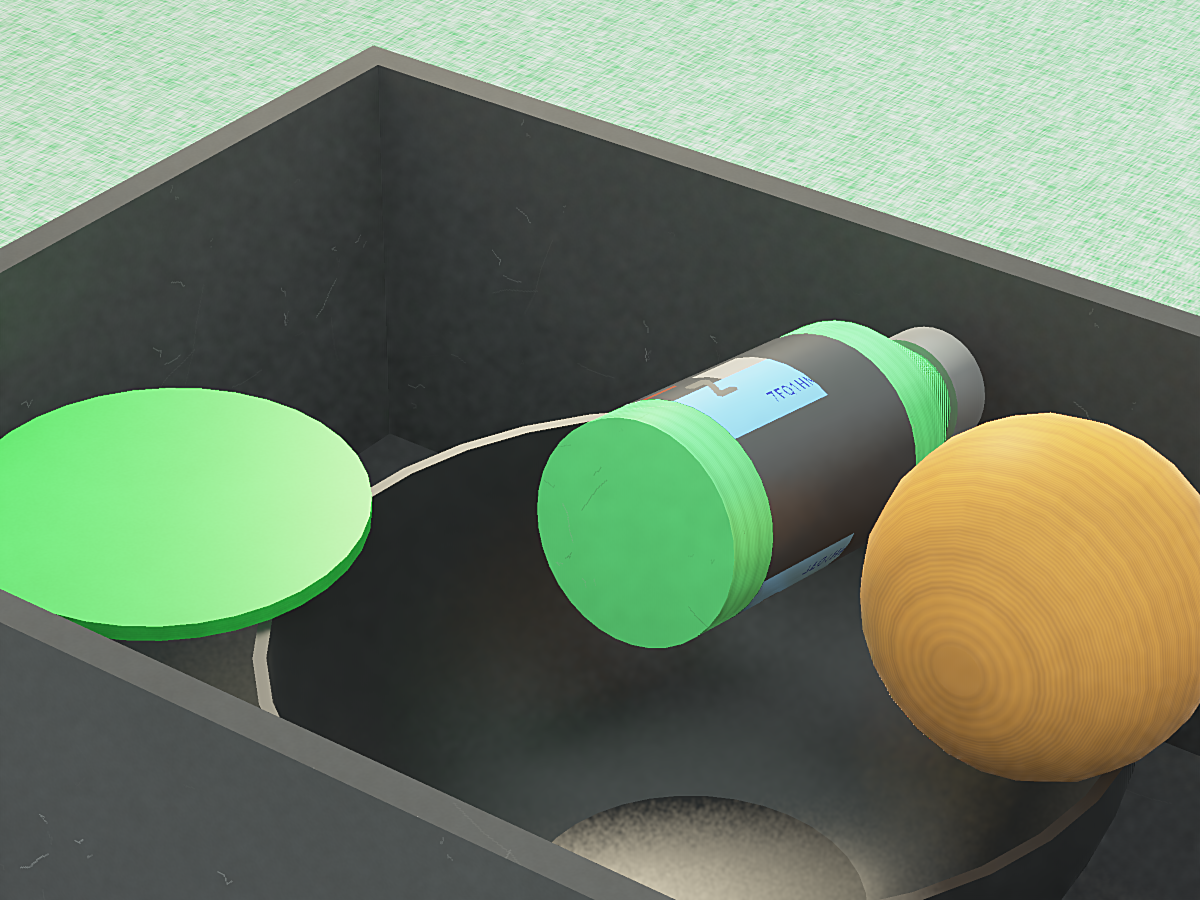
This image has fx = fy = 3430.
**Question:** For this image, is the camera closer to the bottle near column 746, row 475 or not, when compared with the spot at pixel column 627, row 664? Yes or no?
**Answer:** Yes

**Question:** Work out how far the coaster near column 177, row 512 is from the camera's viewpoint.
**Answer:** 79.7 centimetres

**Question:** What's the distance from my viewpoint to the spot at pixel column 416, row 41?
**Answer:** 300.2 centimetres

